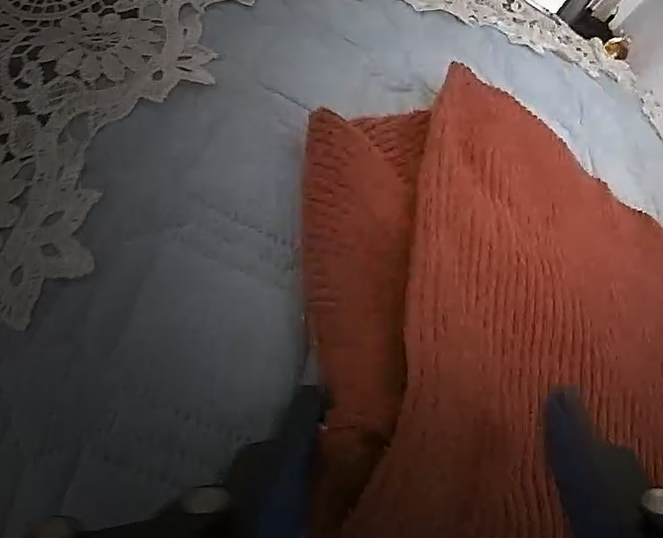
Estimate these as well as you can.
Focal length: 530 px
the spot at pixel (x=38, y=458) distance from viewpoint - 9.5 centimetres
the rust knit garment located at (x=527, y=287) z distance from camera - 16.1 centimetres
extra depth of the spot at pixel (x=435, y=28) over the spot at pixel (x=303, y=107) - 8.7 centimetres
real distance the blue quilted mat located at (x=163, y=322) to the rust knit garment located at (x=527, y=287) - 10.9 centimetres
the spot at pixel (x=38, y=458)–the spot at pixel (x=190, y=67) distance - 13.4 centimetres
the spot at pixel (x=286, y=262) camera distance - 15.0 centimetres
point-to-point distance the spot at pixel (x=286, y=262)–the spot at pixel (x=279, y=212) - 1.8 centimetres
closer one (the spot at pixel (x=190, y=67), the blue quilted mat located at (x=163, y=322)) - the blue quilted mat located at (x=163, y=322)
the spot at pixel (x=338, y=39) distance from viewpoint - 22.3 centimetres
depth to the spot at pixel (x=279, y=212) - 15.8 centimetres
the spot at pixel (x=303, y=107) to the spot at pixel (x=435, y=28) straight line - 13.4 centimetres
